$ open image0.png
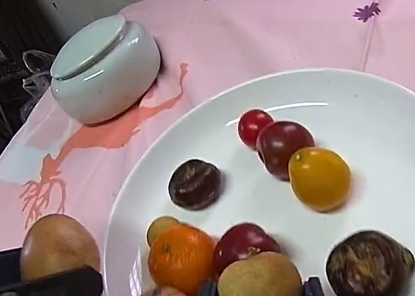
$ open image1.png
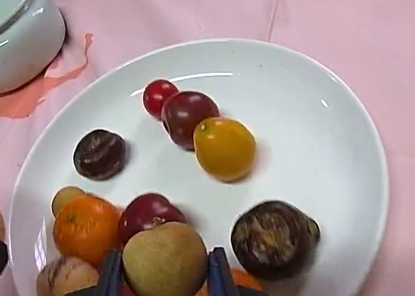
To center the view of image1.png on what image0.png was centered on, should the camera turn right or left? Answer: Left.
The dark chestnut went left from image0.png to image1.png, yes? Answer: Yes.
